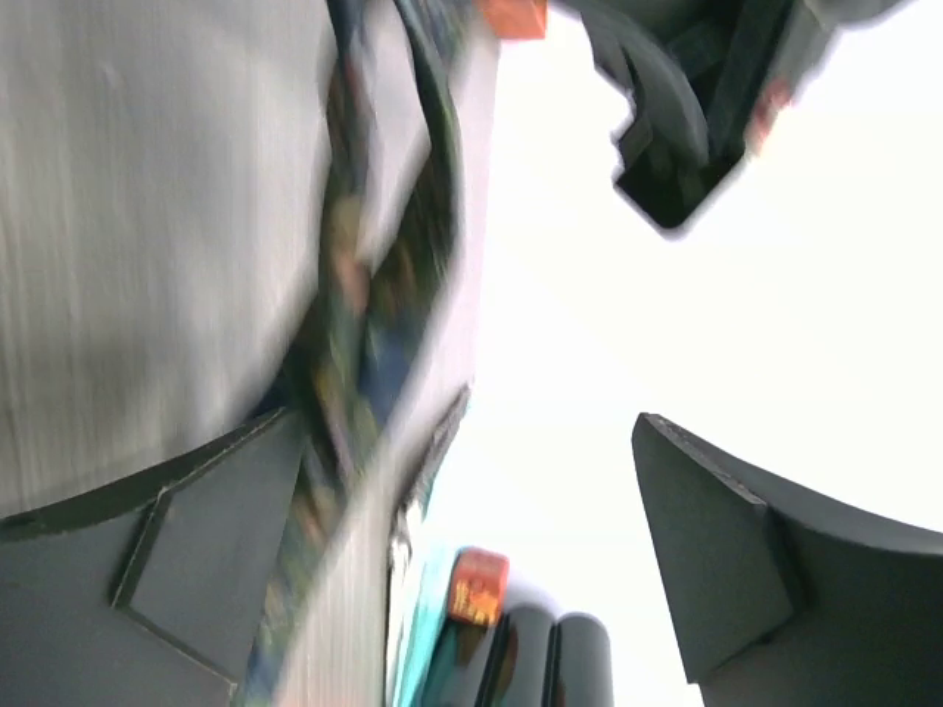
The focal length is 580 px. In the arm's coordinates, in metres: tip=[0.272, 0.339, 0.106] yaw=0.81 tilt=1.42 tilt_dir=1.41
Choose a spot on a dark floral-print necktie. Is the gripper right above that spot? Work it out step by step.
Dark floral-print necktie: pixel (348, 361)
Spot straight below the gripper: (158, 396)
Gap right in the image: about -0.016 m (as if seen from straight overhead; perspective puts the point's pixel right of the landing spot)
Gap up in the image: about 0.019 m
Image right, in the arm's axes = (cos(yaw), sin(yaw)) = (cos(0.81), sin(0.81)) = (0.689, 0.724)
Image up, in the arm's axes = (-sin(yaw), cos(yaw)) = (-0.724, 0.689)
Move = gap right * image right + gap up * image up = -0.016 * (0.689, 0.724) + 0.019 * (-0.724, 0.689) = (-0.025, 0.002) m
Target = tip + move = (0.272, 0.339) + (-0.025, 0.002) = (0.247, 0.341) m
Distance to move = sqrt((-0.025)^2 + 0.002^2) = 0.025 m
Lined up (within 0.02 m)? 0.025 >= 0.02, so no
